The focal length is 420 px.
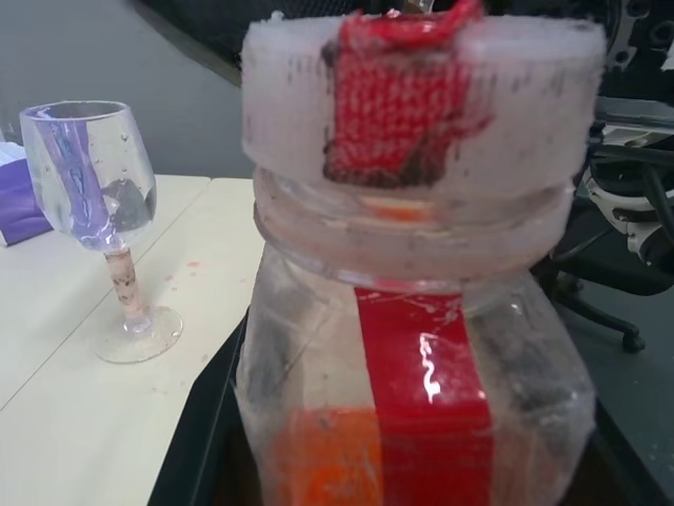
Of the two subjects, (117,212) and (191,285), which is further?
(191,285)

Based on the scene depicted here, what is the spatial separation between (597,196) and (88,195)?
12.95 inches

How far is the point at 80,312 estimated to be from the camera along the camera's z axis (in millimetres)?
365

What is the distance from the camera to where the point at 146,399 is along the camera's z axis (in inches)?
11.37

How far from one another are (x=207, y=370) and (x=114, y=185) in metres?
0.228

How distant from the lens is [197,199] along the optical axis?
1.870 feet

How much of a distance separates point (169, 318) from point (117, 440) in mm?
116

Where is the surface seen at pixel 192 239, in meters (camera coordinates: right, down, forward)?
(-0.166, -0.019, 0.477)

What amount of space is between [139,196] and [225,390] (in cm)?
24.6

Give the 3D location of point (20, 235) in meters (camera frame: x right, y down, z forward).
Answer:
(-0.356, -0.024, 0.462)

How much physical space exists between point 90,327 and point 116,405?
9.5 centimetres

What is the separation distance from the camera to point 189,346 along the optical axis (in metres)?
0.333

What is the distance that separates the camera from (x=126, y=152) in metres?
0.257

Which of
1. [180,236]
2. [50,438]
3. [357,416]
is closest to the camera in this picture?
[357,416]

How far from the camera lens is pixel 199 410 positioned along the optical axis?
0.065m

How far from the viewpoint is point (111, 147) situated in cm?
24.8

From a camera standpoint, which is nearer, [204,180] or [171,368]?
[171,368]

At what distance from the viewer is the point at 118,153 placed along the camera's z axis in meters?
0.252

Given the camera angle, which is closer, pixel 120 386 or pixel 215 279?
pixel 120 386

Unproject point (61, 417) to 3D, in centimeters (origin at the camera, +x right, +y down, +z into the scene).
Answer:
(-18.4, 10.7, 27.5)

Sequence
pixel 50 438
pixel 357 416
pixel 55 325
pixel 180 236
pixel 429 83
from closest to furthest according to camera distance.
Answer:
pixel 429 83, pixel 357 416, pixel 50 438, pixel 55 325, pixel 180 236

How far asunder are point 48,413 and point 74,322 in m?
0.097

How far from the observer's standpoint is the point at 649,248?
276mm
